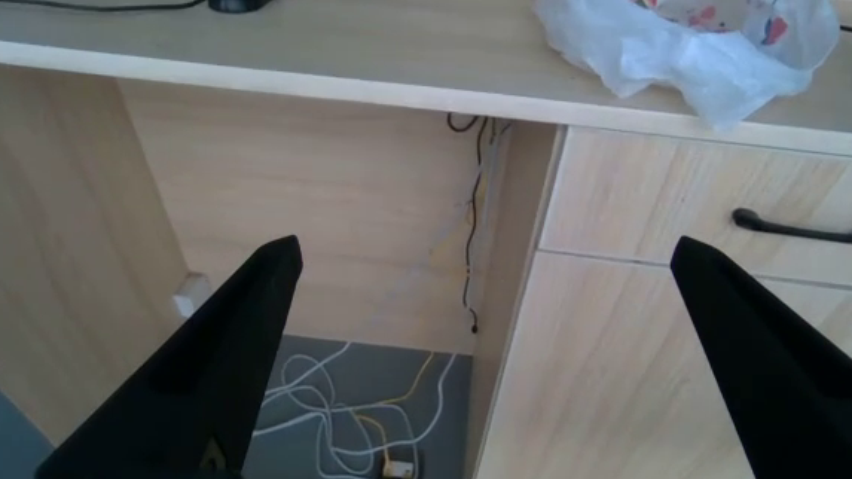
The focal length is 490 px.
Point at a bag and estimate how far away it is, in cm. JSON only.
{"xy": [733, 46], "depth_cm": 36.9}
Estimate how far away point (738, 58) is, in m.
0.370
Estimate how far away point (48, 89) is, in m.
0.773
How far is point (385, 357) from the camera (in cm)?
132.5
